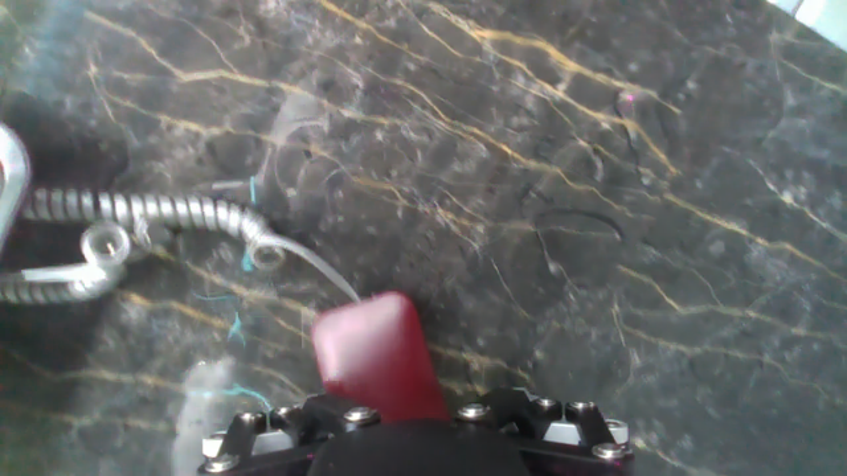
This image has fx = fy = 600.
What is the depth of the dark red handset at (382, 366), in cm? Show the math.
Actual size: about 4.6 cm
Endpoints: (325, 385), (428, 352)
Size in pixels = sqrt((428 - 325)^2 + (385 - 352)^2) = 108 px
Depth = focal length * actual size / size in pixels = 600 * 4.6 / 108 = 25.6 cm
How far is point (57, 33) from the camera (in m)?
0.232
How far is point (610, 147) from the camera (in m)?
0.274
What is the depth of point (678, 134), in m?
0.277
